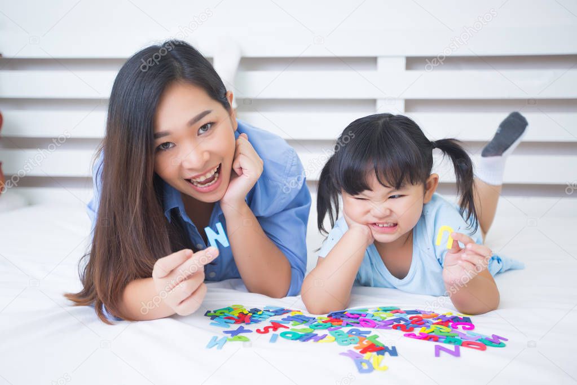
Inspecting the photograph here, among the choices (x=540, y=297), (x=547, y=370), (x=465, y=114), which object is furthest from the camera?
(x=465, y=114)

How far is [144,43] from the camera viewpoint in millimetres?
2330

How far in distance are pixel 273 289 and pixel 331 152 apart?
1.22 metres

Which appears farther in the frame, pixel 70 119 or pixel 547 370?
pixel 70 119

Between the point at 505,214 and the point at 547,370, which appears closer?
the point at 547,370

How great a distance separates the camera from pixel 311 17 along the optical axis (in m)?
2.24

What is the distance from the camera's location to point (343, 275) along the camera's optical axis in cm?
103

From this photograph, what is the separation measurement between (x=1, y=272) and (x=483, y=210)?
139cm

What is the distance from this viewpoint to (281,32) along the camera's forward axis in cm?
221

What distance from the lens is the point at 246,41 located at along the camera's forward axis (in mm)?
2219

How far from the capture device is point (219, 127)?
40.9 inches

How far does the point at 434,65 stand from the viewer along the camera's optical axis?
2.21 m

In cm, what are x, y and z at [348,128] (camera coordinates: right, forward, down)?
(14, 113, -15)

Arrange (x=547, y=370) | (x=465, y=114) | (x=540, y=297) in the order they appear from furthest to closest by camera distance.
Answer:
(x=465, y=114) > (x=540, y=297) > (x=547, y=370)

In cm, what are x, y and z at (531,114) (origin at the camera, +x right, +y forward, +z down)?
(105, 215, -34)

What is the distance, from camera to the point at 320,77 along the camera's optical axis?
224 cm

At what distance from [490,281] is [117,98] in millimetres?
837

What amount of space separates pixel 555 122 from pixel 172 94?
179 cm

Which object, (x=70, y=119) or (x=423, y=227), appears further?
(x=70, y=119)

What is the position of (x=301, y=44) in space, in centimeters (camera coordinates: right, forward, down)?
(6, 220, -66)

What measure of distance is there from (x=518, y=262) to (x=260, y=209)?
70 cm

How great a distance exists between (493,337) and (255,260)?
20.7 inches

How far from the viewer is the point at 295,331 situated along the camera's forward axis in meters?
0.88
